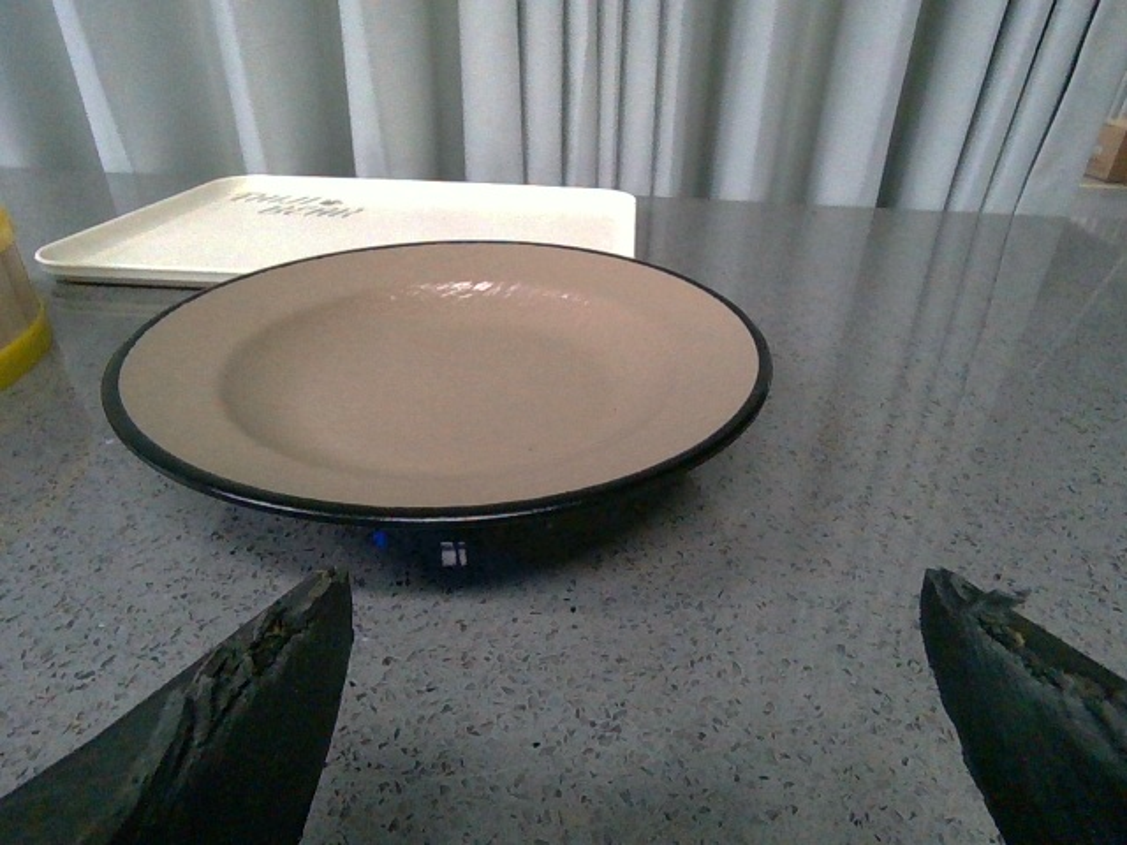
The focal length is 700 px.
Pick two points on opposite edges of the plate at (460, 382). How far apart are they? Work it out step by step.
Real size ≈ 20.3 cm
Opposite edges: (104, 382), (768, 382)
Size in pixels = 768 - 104 = 664 px
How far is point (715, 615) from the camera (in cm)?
20.1
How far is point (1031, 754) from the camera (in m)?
0.078
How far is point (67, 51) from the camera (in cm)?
70.3
